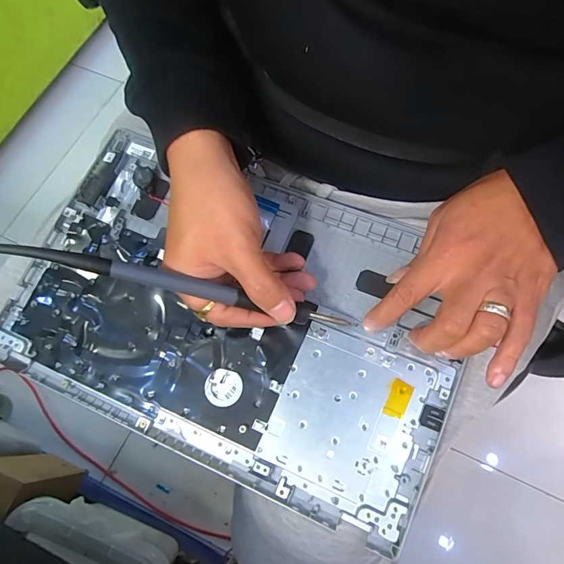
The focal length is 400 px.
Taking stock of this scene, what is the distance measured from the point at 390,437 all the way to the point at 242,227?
0.601 feet

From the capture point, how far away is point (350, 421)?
0.943 ft

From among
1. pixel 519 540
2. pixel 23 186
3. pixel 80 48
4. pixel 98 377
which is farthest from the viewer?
pixel 80 48

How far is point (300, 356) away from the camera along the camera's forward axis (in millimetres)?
308

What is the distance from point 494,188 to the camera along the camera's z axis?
0.271 m

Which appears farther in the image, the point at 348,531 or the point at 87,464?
the point at 87,464

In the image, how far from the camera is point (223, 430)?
29.5cm

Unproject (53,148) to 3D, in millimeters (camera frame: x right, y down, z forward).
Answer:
(-685, -393, 1235)

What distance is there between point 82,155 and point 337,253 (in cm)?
120.3

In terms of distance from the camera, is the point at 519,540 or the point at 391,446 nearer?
the point at 391,446

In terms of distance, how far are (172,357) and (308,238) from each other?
151mm

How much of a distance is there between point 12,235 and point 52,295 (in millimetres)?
978

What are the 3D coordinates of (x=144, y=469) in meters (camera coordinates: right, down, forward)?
(-0.306, 0.422, 0.852)

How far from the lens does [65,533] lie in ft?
1.635

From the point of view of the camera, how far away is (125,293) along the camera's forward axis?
0.341 m

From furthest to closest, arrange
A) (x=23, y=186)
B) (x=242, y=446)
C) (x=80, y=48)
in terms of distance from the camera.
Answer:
(x=80, y=48), (x=23, y=186), (x=242, y=446)

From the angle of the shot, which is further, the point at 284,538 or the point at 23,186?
the point at 23,186

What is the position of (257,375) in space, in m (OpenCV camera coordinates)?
(-0.019, 0.076, 0.307)

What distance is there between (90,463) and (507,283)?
92.7 cm

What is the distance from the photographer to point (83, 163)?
1.270 meters

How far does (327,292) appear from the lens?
326mm

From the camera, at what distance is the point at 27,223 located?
45.77 inches

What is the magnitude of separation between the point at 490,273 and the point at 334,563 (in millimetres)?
230
